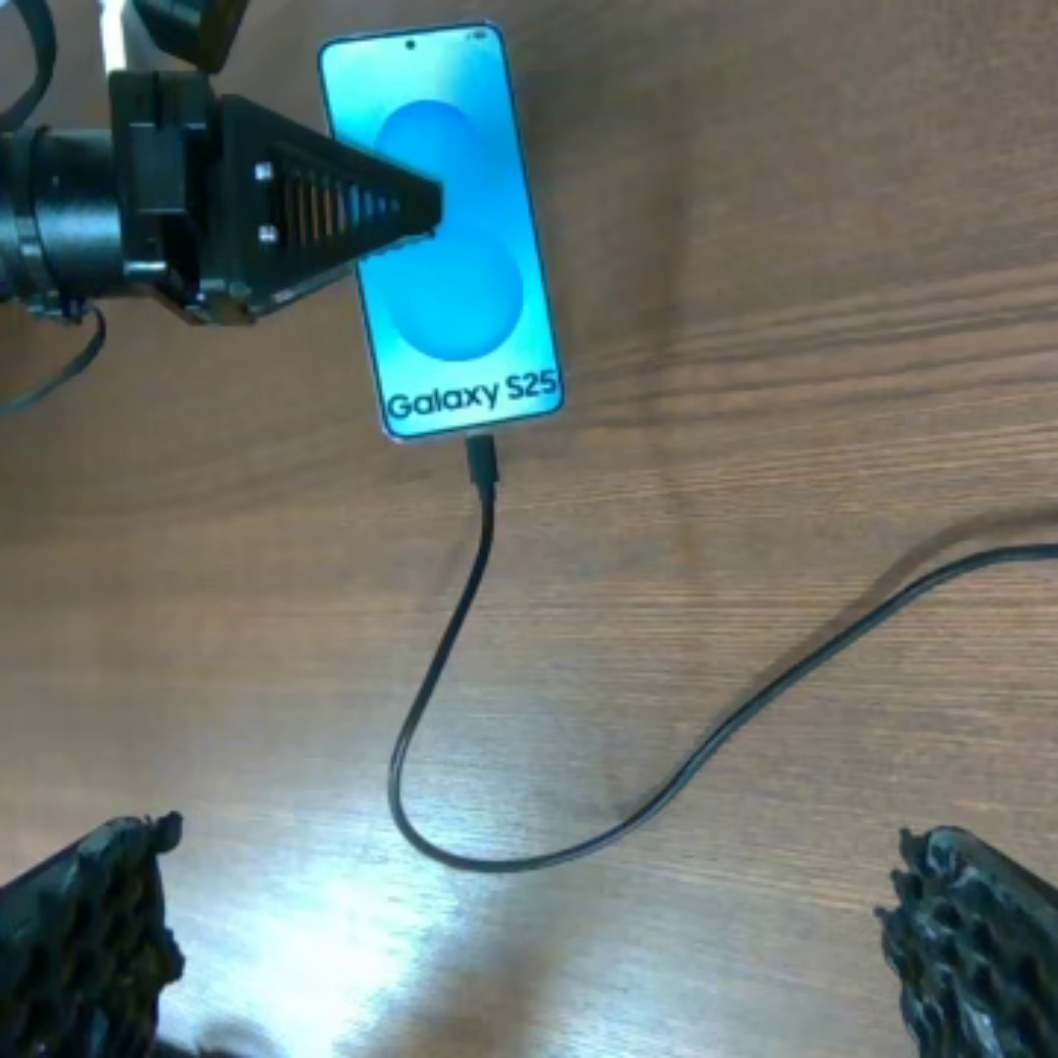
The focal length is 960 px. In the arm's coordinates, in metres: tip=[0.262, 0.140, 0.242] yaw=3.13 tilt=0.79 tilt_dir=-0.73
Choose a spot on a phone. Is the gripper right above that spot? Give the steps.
Phone: at (415, 83)
Spot straight below the gripper: (1016, 676)
Offset right in the image ≈ -0.177 m
Offset up in the image ≈ 0.209 m
Image right, in the arm's axes = (cos(yaw), sin(yaw)) = (cos(3.13), sin(3.13)) = (-1.000, 0.012)
Image up, in the arm's axes = (-sin(yaw), cos(yaw)) = (-0.012, -1.000)
Move = offset right × image right + offset up × image up = -0.177 × (-1.000, 0.012) + 0.209 × (-0.012, -1.000) = (0.174, -0.211) m
New position = tip + move = (0.262, 0.140) + (0.174, -0.211) = (0.436, -0.071) m
Length of the move = √(0.174² + (-0.211)²) = 0.273 m
Lined up (within 0.02 m)? 0.273 ≥ 0.02, so no
